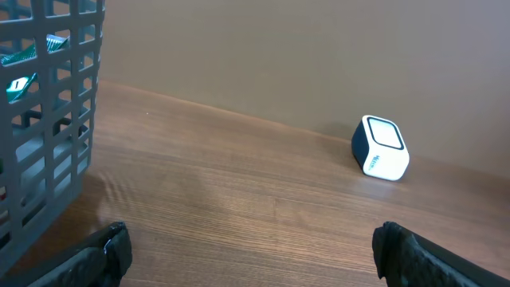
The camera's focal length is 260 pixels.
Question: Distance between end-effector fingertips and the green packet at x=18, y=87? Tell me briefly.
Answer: 0.171 m, roughly.

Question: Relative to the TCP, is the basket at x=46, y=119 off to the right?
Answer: no

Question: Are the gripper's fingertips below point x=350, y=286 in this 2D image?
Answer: No.

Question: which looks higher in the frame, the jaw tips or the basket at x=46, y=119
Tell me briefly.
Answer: The basket at x=46, y=119 is higher in the frame.

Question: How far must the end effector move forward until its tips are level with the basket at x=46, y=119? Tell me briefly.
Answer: Roughly 0.103 m ahead of the tips.

